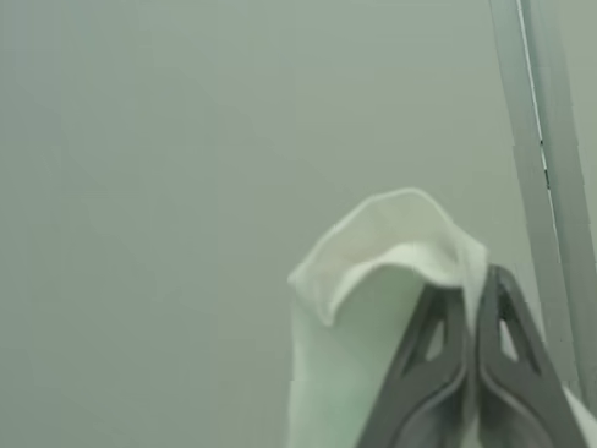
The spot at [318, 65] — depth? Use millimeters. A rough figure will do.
615 mm

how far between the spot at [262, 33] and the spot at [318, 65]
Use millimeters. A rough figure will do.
60 mm

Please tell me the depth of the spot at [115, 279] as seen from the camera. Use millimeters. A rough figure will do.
617 mm

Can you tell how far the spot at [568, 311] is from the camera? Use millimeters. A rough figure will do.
615 mm

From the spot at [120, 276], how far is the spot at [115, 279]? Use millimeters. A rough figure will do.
6 mm

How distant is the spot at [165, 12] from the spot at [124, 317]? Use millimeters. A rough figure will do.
290 mm

